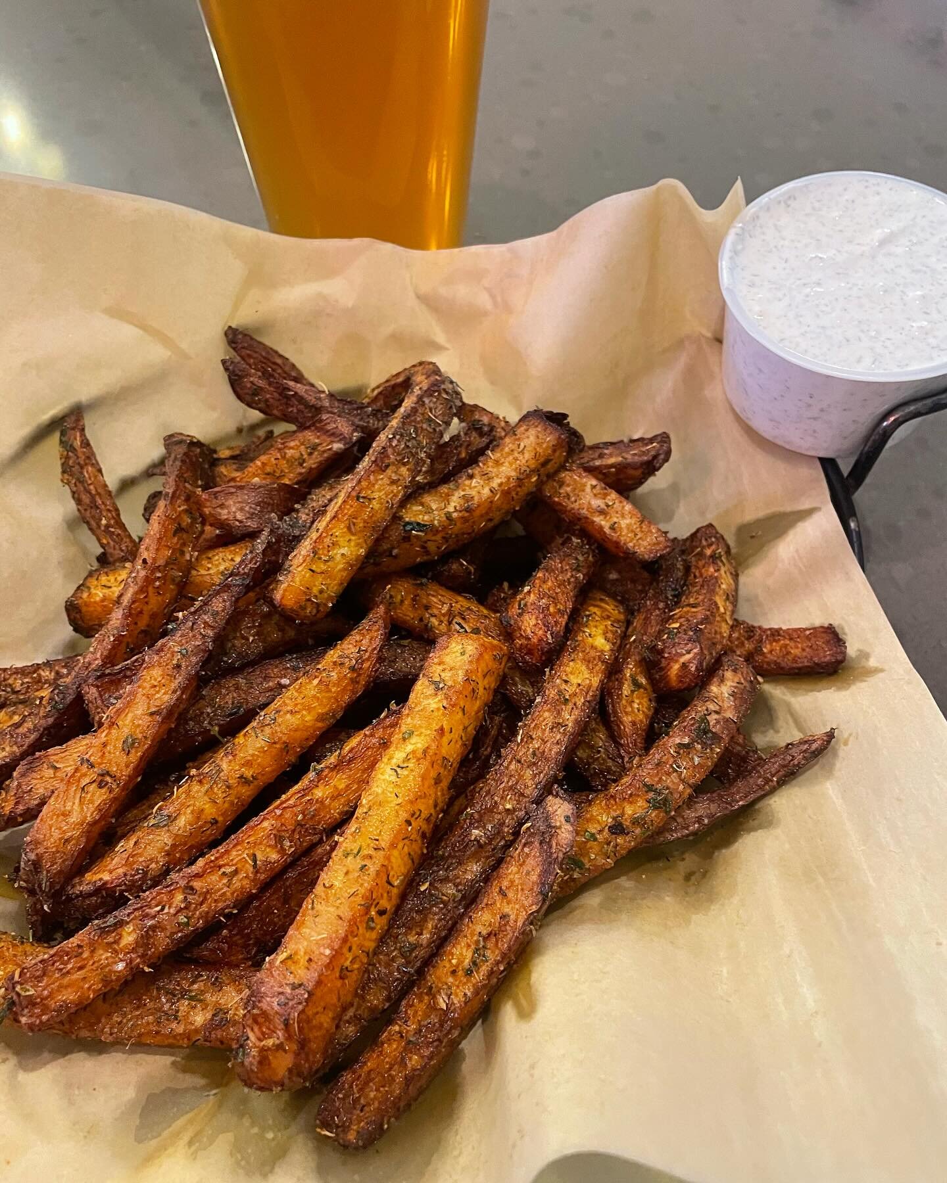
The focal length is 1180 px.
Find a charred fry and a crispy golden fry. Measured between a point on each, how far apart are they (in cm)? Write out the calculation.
Charred fry: at (367, 869), depth ≈ 19.0 cm
Crispy golden fry: at (489, 815), depth ≈ 20.8 cm
Offset across the image ≈ 2.1 cm
Depth offset = 20.8 - 19.0 = 1.8 cm
Total distance = √(offset across the image² + depth offset²) = √(2.1² + 1.8²) = 2.8 cm
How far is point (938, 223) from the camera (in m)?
0.267
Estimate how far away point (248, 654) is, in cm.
23.3
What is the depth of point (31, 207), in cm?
27.0
